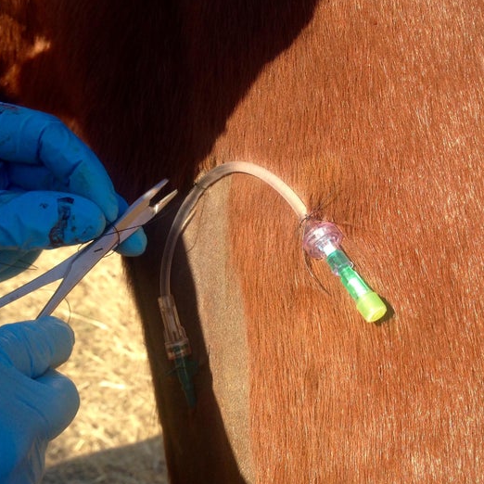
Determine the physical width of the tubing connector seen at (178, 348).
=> About 0.011 m.
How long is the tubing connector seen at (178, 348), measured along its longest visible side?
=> close to 0.051 m
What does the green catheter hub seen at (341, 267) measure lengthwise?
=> 0.047 m, roughly.
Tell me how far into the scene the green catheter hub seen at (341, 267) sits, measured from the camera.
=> The camera is 0.378 m from the green catheter hub seen at (341, 267).
